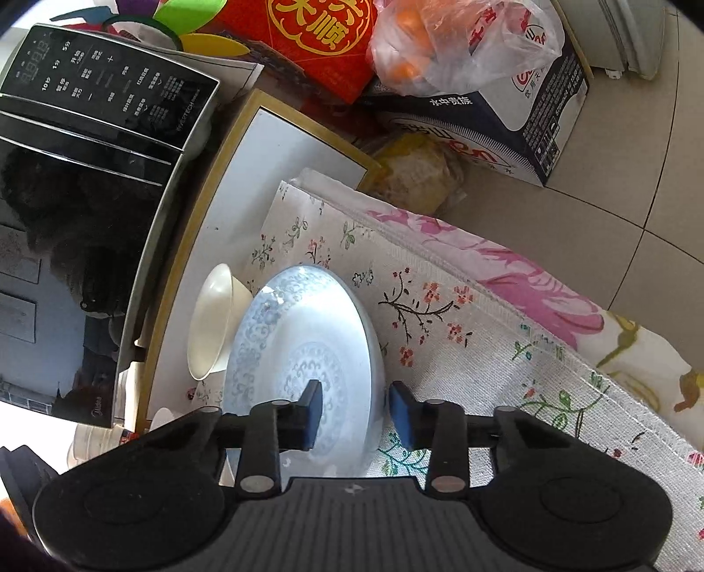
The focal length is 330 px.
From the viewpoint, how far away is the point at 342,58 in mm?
380

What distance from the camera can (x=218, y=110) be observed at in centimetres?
30.2

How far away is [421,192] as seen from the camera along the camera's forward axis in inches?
19.34

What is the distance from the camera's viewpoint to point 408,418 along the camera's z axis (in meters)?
0.095

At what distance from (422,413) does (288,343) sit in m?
0.158

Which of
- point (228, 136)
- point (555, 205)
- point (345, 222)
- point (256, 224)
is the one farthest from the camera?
point (555, 205)

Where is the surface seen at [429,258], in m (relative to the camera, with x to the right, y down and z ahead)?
(0.037, -0.025, 0.159)

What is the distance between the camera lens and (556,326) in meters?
0.110

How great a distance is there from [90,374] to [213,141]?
310 mm

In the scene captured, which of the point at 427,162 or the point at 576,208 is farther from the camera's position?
the point at 427,162

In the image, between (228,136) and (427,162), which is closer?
(228,136)

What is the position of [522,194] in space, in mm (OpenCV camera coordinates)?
(263, -182, 444)

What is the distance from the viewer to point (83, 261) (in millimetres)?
240

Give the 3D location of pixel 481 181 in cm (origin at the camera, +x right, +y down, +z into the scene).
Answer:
(21.6, -22.1, 50.4)

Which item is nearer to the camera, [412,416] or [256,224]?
[412,416]

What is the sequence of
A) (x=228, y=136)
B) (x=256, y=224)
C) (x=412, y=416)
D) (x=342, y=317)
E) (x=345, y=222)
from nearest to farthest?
(x=412, y=416), (x=342, y=317), (x=345, y=222), (x=228, y=136), (x=256, y=224)

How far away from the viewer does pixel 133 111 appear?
196 millimetres

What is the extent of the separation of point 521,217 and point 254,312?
1.353 feet

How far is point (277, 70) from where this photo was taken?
0.389 meters

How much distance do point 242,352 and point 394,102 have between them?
0.392m

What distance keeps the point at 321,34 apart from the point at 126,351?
49.8 centimetres

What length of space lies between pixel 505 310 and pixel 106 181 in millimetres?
328

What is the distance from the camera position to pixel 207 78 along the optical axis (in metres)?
0.216
